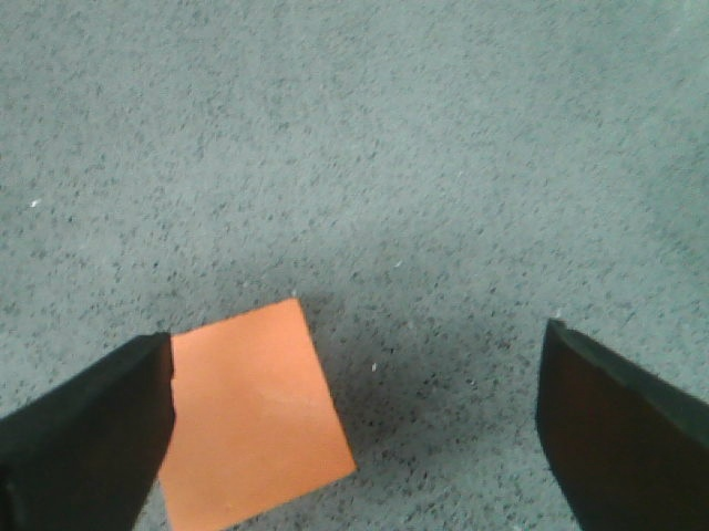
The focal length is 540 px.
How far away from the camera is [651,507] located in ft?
0.25

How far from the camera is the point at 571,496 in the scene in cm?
9.7

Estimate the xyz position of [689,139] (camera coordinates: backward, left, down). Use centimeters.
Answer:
(-35.0, -21.4, -6.5)

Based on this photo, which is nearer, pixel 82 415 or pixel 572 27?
pixel 82 415

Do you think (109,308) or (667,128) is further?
(667,128)

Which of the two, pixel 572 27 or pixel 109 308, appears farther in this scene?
pixel 572 27

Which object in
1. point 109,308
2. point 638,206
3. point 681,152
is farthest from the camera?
point 681,152

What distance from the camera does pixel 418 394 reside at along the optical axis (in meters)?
0.25

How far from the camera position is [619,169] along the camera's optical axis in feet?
1.08

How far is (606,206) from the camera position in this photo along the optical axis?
316mm

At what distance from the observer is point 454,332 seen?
0.877 ft

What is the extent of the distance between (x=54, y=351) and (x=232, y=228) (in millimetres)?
93

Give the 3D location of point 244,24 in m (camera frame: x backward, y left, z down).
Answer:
(-0.328, 0.067, -0.130)

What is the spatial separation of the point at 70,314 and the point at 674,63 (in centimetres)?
40.4

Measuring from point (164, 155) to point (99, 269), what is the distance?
0.222ft

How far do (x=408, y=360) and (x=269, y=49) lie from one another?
0.20 metres

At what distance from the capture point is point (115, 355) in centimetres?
9.6

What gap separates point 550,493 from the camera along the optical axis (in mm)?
243

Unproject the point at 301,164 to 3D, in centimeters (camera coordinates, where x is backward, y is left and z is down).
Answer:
(-29.4, 2.9, -4.2)

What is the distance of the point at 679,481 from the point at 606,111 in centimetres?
32.2

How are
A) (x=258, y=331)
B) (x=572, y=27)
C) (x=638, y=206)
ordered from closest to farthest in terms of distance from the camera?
(x=258, y=331) < (x=638, y=206) < (x=572, y=27)

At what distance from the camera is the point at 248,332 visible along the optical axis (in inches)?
7.49

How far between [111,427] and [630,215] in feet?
1.01
